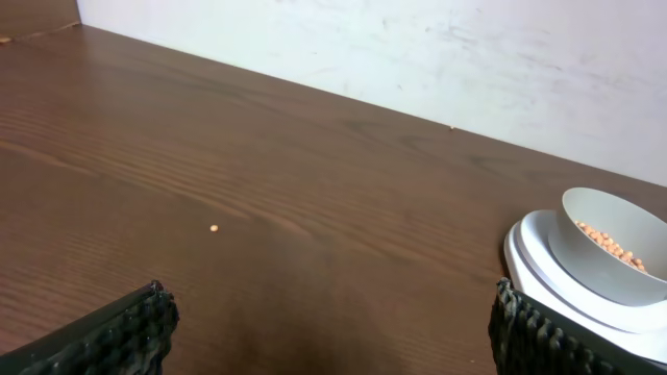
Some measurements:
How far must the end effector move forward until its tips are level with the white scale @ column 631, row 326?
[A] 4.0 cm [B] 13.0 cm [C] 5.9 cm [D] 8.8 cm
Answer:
[B]
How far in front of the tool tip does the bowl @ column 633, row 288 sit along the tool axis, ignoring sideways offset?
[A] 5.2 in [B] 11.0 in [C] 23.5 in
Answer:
[A]
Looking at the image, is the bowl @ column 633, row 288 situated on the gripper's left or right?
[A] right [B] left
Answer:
[A]
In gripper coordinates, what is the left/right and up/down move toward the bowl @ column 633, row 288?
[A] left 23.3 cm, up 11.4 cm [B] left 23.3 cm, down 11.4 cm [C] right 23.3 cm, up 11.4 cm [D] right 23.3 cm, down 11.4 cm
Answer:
[D]
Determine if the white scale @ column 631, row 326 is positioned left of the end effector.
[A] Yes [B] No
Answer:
[B]
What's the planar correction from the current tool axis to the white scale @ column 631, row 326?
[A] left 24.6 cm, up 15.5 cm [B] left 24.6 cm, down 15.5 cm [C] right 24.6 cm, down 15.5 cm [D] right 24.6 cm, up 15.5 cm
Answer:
[C]
